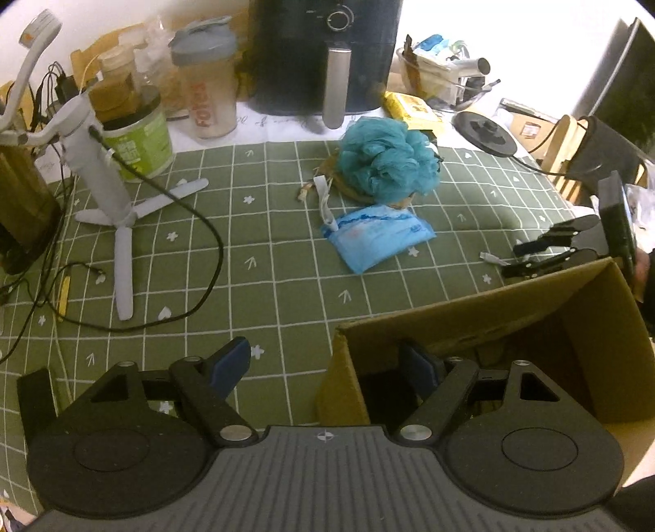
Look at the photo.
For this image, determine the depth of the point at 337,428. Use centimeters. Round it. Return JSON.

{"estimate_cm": 6}

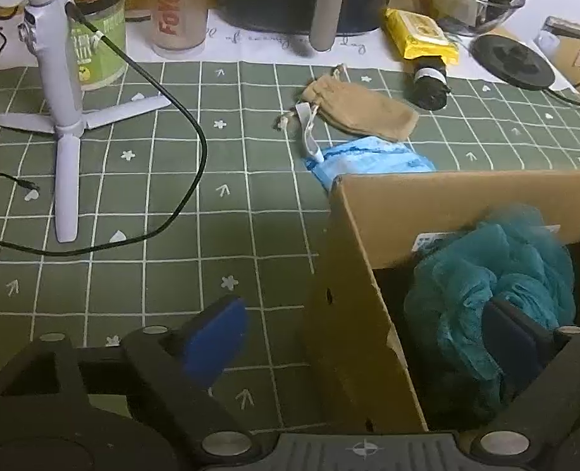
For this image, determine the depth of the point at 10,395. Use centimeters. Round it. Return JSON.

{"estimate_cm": 7}

